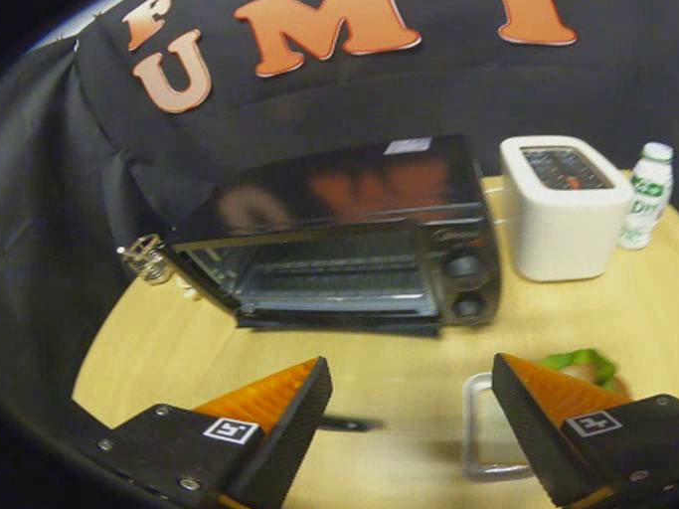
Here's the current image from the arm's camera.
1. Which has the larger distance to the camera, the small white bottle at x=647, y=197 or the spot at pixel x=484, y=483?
The small white bottle at x=647, y=197.
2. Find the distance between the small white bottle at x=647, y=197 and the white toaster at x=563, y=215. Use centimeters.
14.4 cm.
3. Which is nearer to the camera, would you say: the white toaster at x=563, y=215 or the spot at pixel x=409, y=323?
The white toaster at x=563, y=215.
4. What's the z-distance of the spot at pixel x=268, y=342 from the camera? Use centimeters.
42.3 cm.
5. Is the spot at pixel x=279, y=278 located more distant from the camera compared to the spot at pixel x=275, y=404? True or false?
True.
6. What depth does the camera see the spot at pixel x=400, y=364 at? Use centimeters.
33.1 cm.
